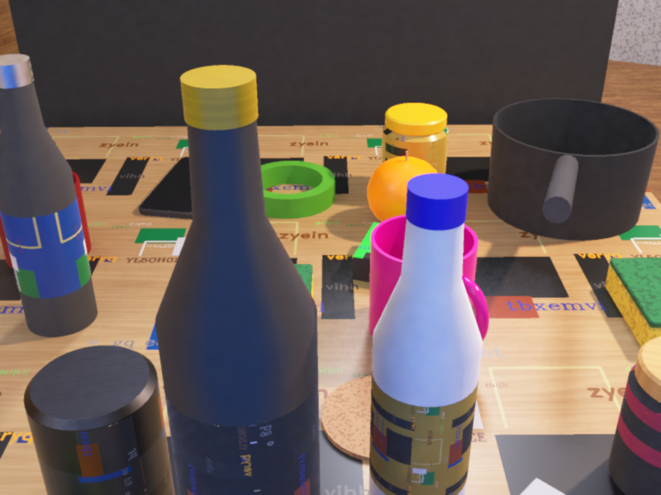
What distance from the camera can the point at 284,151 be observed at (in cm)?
101.7

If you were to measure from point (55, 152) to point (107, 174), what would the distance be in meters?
0.349

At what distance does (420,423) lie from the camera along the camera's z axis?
1.394 ft

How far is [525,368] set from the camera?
628mm

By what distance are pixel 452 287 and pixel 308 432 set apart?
0.337 feet

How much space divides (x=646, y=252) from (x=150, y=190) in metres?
0.548

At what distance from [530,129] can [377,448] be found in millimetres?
566

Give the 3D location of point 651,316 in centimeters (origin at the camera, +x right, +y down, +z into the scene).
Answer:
(26.0, 5.6, 63.5)

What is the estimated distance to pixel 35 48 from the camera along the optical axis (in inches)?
41.99

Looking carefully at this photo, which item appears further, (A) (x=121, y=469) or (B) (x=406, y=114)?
(B) (x=406, y=114)

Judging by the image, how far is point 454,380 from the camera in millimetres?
413

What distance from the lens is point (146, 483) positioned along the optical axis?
1.499 ft

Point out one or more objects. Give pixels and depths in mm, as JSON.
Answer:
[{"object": "pot", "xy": [598, 176], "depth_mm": 771}]

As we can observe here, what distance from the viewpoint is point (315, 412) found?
38.7cm

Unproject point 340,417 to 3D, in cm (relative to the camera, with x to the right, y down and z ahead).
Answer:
(0.7, 12.4, 57.4)

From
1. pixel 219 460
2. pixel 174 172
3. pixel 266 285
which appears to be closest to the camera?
pixel 266 285

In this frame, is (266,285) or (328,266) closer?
(266,285)

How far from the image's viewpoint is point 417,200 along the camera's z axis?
37.9cm
